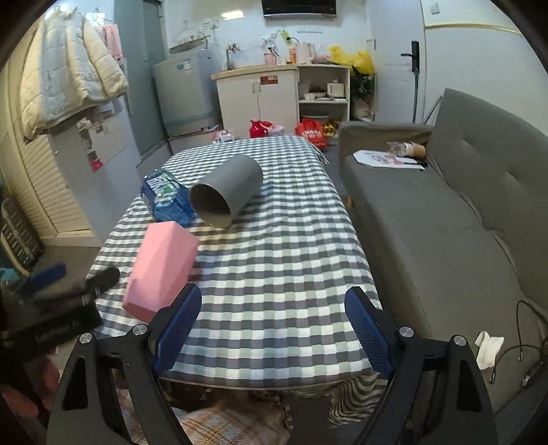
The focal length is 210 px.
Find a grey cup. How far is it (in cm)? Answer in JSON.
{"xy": [226, 190], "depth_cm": 24.7}
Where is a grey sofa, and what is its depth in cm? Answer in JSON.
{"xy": [445, 219], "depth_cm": 54.5}
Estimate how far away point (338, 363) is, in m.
0.14
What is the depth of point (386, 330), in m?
0.07
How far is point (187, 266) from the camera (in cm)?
19.4
